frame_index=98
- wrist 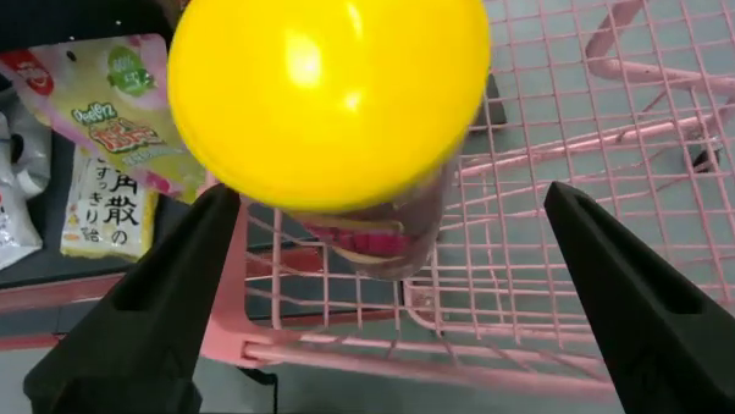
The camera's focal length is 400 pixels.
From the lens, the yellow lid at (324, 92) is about 76 mm away.
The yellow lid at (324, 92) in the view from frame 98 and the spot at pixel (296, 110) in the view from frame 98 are 6 mm apart.
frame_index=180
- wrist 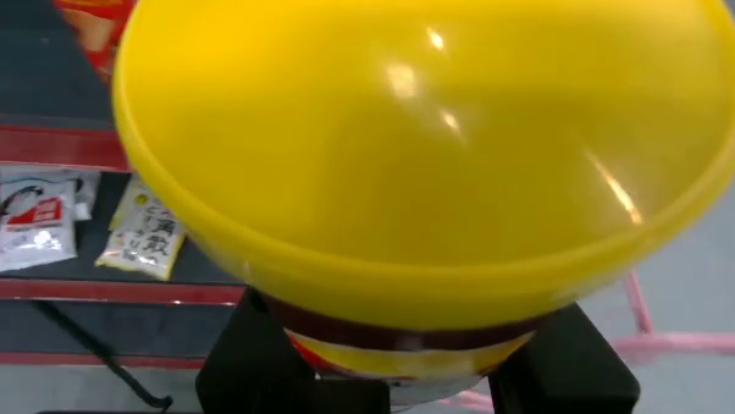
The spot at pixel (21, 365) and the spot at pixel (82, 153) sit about 1006 mm from each other.
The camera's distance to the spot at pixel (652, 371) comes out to 1251 mm.
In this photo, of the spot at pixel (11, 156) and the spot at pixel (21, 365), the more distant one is the spot at pixel (21, 365).
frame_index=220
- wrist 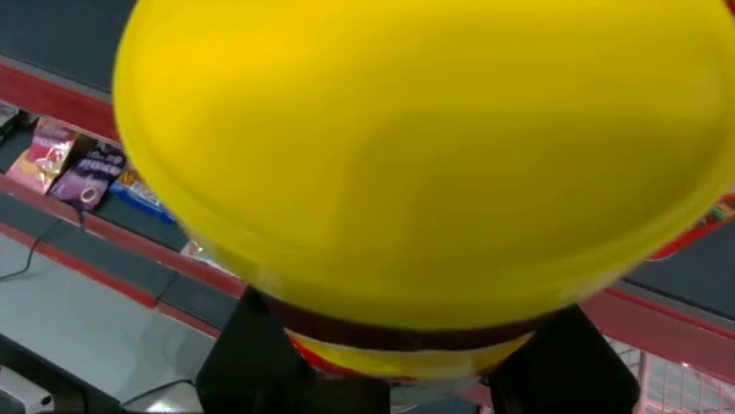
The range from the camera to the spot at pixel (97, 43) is 390 mm.
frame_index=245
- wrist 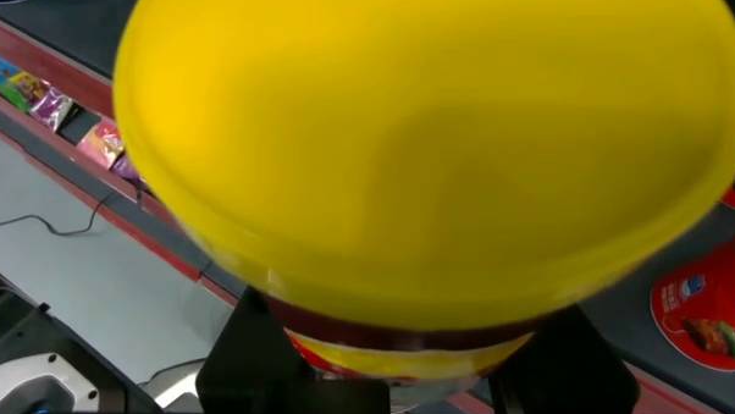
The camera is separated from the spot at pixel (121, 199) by 1276 mm.
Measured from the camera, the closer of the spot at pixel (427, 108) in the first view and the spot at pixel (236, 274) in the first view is the spot at pixel (427, 108) in the first view.
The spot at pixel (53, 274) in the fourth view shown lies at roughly 1251 mm from the camera.
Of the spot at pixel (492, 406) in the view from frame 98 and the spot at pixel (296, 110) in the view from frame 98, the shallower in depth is the spot at pixel (296, 110) in the view from frame 98.
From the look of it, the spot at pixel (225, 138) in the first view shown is 80 mm from the camera.
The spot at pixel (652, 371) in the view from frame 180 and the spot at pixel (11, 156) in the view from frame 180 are 1596 mm apart.
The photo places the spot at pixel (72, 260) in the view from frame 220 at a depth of 1151 mm.
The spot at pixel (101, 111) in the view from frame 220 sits 353 mm from the camera.
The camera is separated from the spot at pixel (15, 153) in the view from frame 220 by 837 mm.
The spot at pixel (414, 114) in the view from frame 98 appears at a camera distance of 78 mm.
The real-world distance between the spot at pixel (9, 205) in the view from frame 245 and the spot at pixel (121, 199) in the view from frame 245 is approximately 450 mm.
